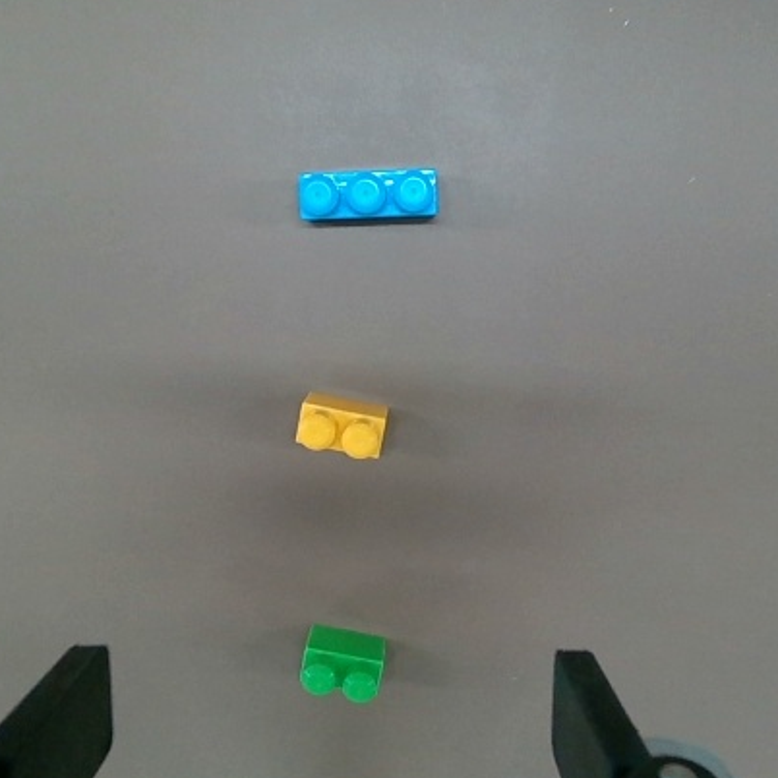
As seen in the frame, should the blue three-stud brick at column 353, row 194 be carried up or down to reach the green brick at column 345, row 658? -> Down.
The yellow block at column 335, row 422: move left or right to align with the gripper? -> Right.
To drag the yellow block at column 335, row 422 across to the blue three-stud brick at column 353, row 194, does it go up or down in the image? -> Up.
